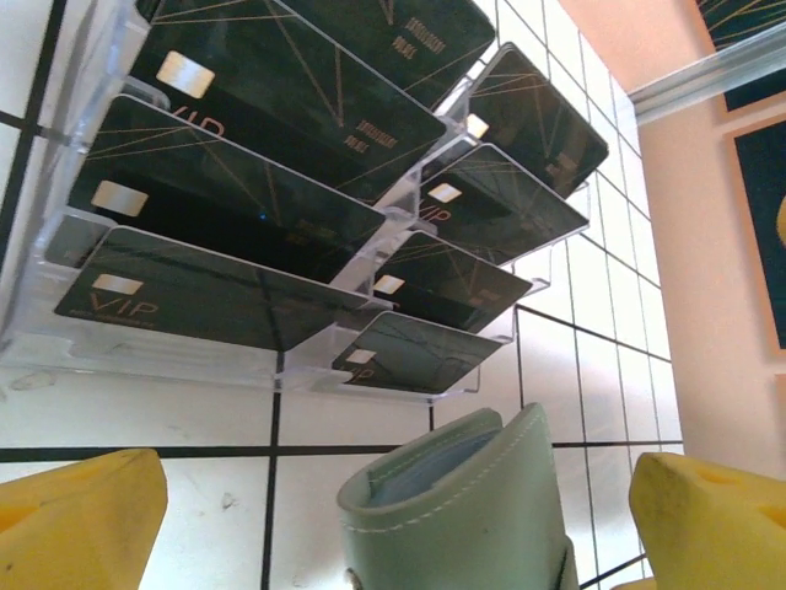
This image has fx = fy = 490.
Input: Of the VIP card at (145,282) and the sage-green wallet, how many sit further left in the photo than the sage-green wallet: none or one?
Output: one
Input: Were the VIP card at (145,282) moved across to the gripper's other side, would it appear left of the gripper in the image?
Output: no
